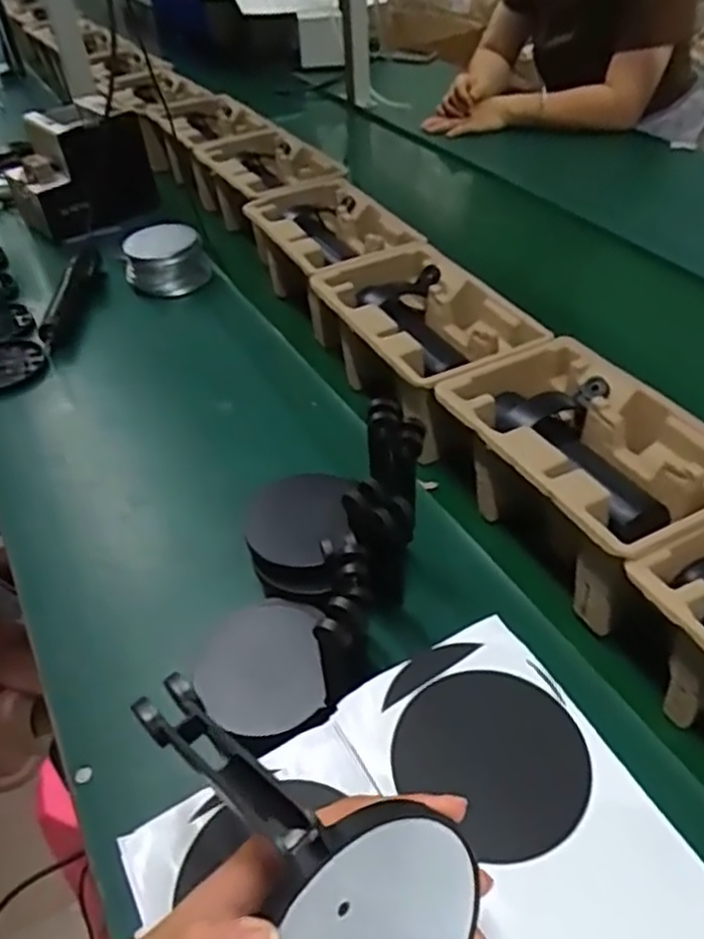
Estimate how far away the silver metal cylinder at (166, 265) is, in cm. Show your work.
Endpoints: (125, 261), (211, 261)
Actual size ≈ 11.6 cm
Size in pixels = 211 - 125 = 86 px
Focal length ≈ 710 px
Distance = focal length × actual size / size in pixels = 710 × 11.6 / 86 = 95.8 cm
